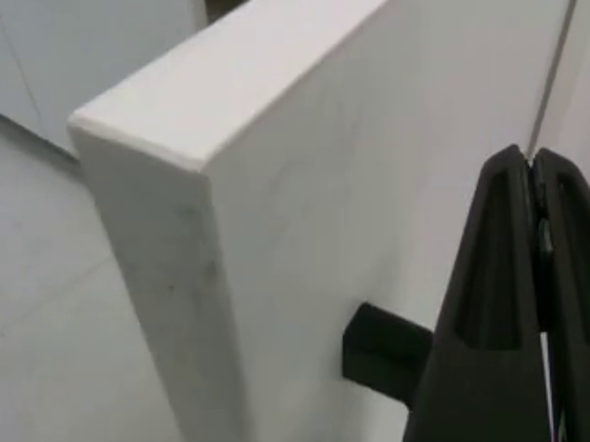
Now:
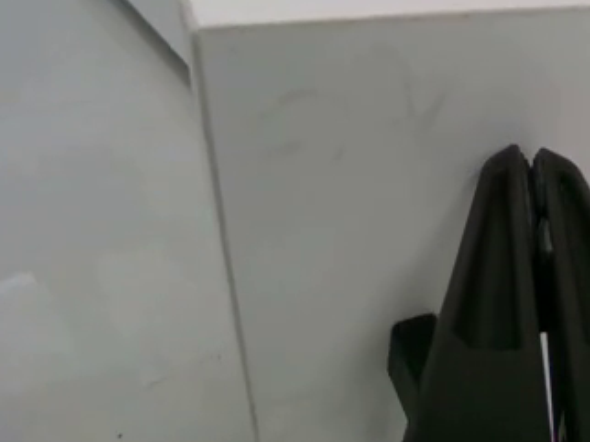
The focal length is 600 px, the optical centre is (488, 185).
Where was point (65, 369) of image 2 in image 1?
out of view
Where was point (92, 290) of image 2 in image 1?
out of view
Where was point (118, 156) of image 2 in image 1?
out of view
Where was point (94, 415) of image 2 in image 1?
out of view
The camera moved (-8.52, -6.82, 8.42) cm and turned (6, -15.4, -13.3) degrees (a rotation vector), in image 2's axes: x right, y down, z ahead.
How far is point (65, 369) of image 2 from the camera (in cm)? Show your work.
In image 1: out of view, so can't triangulate
Estimated depth ≈ 78.3 cm
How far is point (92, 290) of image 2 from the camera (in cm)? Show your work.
In image 1: out of view, so can't triangulate
Estimated depth ≈ 88.4 cm
